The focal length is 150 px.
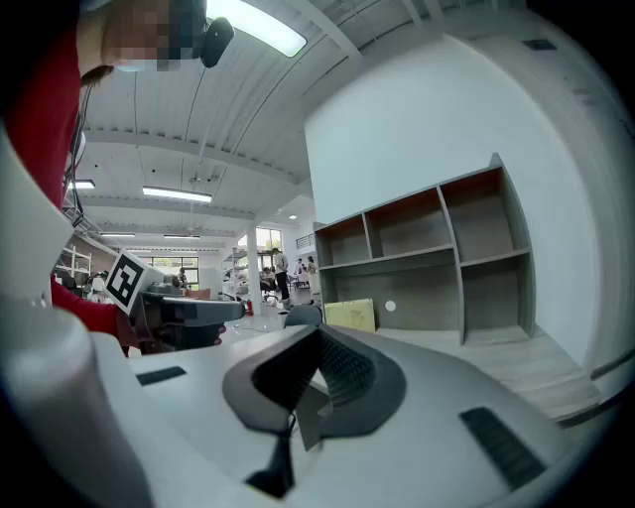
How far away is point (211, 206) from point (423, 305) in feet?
14.00

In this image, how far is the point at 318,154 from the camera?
0.98m

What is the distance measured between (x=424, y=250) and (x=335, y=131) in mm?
959

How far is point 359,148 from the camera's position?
0.75 metres

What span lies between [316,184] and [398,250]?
2.325ft

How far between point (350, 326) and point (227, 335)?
2950 millimetres

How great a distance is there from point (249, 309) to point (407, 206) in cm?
434.6

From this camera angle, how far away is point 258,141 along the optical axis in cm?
174.1

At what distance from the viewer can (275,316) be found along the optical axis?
11.242ft

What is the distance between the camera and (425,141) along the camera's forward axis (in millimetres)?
508

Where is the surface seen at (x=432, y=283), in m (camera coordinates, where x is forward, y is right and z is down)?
(0.519, 0.463, 0.129)

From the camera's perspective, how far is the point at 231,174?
2.27 meters

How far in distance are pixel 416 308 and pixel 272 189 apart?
10.558 feet

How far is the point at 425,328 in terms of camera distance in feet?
1.71

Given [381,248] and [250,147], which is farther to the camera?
[250,147]

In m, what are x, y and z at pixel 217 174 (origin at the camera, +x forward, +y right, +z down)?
(2.171, -1.751, -1.355)

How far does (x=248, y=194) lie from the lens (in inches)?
119.32

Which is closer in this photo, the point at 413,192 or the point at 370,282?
the point at 413,192

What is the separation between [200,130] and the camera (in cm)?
128.8

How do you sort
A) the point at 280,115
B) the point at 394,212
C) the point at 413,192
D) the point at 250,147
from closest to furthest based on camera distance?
1. the point at 413,192
2. the point at 394,212
3. the point at 280,115
4. the point at 250,147

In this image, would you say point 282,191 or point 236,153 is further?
point 282,191

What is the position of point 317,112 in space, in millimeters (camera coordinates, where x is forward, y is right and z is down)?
(1015, -9, -1190)

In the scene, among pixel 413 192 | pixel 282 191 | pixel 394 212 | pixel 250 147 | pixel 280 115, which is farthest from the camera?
pixel 282 191
